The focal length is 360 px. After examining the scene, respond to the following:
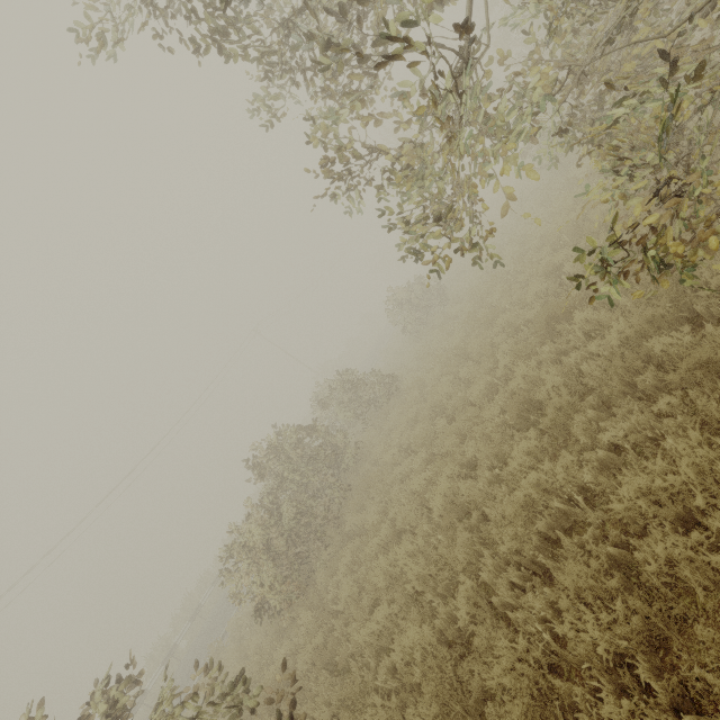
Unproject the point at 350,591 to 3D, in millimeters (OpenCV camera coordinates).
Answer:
(-189, 4581, 7133)

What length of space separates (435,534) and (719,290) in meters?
5.28

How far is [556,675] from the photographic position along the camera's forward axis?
11.4ft

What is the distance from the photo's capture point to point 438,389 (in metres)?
9.66

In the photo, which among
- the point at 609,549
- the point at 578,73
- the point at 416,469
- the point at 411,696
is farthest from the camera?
the point at 416,469

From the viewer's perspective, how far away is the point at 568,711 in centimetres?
297

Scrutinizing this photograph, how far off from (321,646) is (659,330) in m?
7.74

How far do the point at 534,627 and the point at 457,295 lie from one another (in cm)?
1322

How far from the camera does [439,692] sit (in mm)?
3811

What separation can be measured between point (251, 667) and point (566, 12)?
13.5 m

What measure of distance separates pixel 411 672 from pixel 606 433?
3.74 metres

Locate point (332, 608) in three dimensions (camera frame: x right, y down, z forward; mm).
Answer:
(-601, 5408, 7848)

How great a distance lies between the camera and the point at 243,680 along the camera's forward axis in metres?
4.91

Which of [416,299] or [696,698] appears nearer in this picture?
[696,698]

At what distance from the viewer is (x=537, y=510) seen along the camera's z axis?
4477 mm

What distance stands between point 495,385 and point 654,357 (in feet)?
12.5

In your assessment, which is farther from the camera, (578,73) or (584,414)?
(584,414)

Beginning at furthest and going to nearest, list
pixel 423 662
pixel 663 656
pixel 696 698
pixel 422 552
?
1. pixel 422 552
2. pixel 423 662
3. pixel 663 656
4. pixel 696 698

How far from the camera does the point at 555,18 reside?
356 centimetres

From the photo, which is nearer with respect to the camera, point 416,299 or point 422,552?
point 422,552

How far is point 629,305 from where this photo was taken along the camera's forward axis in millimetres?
5434

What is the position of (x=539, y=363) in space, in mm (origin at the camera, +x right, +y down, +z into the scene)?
(3505, 77, 7031)
